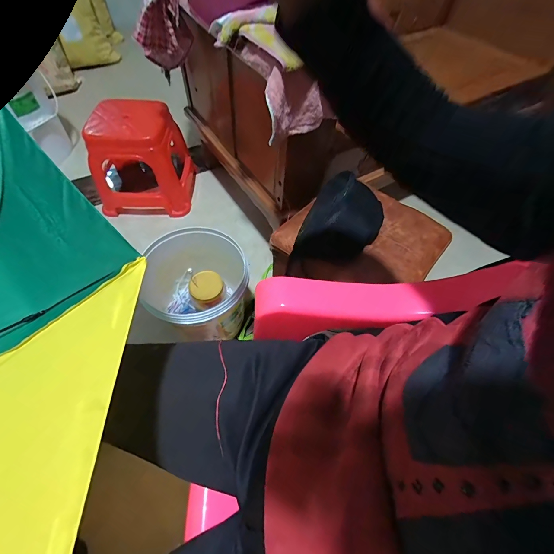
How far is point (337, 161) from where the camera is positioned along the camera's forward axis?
70.0 cm

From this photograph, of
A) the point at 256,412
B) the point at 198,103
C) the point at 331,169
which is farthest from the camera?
the point at 198,103

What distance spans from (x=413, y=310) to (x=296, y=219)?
0.36 m

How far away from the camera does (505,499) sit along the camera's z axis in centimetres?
15.6

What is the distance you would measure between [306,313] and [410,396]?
168 millimetres

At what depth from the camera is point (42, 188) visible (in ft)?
1.27

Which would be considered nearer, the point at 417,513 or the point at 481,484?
the point at 481,484

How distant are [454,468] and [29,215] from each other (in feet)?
1.77

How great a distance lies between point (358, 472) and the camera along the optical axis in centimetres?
21.8

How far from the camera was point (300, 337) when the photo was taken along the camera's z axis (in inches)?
16.08

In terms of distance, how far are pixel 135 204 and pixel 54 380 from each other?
817 millimetres

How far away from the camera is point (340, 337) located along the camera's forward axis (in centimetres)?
35.3

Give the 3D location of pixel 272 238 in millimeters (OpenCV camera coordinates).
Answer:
(-10, -86, 652)

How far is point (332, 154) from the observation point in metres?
0.68

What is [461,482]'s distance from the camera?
0.17 metres

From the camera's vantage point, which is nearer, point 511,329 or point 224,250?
point 511,329

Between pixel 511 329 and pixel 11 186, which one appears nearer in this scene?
pixel 511 329

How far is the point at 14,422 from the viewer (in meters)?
0.31

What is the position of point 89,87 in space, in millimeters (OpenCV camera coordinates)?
(-953, -959, 1472)

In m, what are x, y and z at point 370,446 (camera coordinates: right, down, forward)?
(0.073, 0.132, 0.226)

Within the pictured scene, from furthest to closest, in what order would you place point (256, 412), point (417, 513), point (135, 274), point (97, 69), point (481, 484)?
point (97, 69), point (256, 412), point (135, 274), point (417, 513), point (481, 484)

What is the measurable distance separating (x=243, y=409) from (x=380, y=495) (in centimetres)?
17.8

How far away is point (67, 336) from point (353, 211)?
499 millimetres
